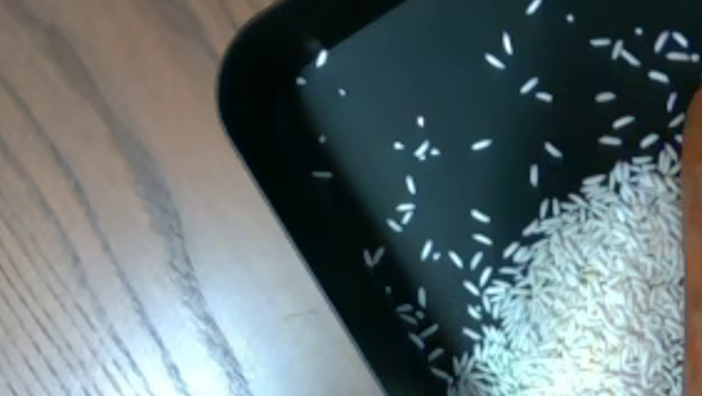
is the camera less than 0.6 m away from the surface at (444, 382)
yes
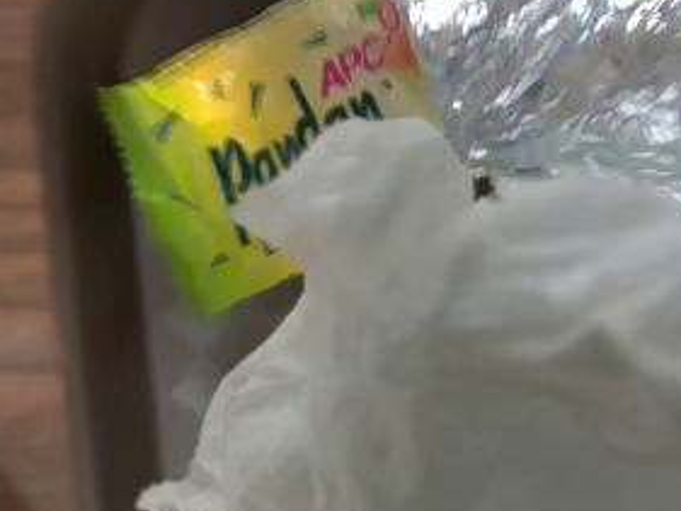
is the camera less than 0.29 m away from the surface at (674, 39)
yes
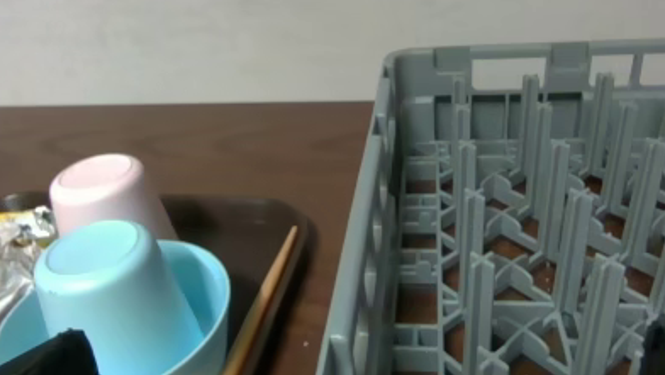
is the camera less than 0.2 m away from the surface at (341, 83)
no
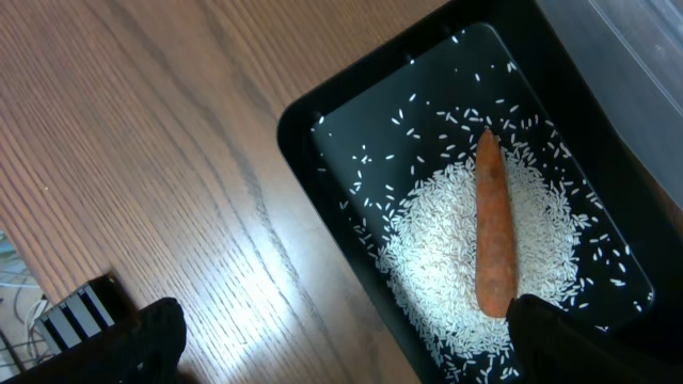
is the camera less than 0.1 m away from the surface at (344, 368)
no
